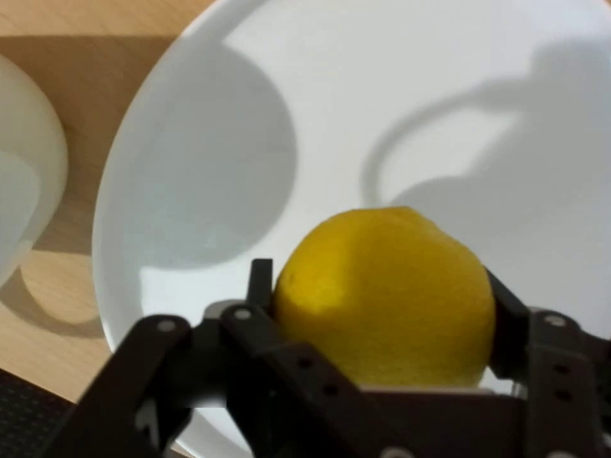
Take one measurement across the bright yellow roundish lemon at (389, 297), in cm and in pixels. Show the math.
Real size ≈ 6.3 cm
Edges: (274, 297), (492, 297)
Size in pixels = 492 - 274 = 218 px
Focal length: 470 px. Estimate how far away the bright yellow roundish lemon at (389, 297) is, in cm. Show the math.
Distance = focal length * real size / size in pixels = 470 * 6.3 / 218 = 13.6 cm
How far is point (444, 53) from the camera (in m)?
0.19
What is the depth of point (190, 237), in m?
0.20
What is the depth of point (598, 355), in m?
0.12
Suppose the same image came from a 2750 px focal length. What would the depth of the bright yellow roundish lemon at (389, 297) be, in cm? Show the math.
Distance = focal length * real size / size in pixels = 2750 * 6.3 / 218 = 79.5 cm
